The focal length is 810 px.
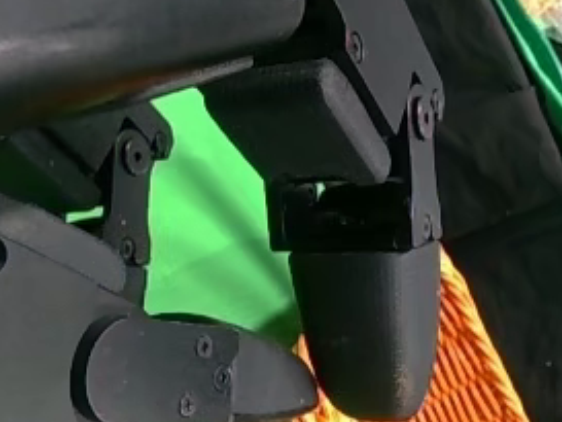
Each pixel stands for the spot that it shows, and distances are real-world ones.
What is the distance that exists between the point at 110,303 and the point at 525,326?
82.5 cm

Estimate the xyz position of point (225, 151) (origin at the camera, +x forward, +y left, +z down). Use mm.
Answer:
(428, 29, -31)

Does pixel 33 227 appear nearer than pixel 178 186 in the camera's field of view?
Yes

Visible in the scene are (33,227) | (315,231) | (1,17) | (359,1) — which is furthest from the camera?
(315,231)

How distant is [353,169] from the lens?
124 mm

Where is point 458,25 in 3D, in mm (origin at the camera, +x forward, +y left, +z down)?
(802, -176, -183)

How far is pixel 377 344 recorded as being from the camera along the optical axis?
0.470 feet

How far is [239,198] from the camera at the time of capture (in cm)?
42.4

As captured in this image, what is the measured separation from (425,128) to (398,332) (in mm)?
36

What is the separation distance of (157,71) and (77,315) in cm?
3.5

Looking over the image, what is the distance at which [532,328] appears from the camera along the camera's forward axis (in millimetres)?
860

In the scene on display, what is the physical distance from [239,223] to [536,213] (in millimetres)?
486

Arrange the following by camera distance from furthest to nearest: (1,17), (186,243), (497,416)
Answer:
(497,416)
(186,243)
(1,17)

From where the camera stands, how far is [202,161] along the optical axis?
0.408 meters

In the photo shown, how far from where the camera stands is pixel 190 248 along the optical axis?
376mm

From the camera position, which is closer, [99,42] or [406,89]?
[99,42]

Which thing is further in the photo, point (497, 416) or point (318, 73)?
point (497, 416)

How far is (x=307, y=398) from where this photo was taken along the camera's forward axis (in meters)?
0.136

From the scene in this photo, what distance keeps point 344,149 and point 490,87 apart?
0.725m

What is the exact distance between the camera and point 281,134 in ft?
0.397

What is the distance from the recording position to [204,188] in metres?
0.402

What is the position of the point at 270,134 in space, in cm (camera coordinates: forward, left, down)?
(12.2, 0.1, -1.1)

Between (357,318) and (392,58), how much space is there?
4.6cm
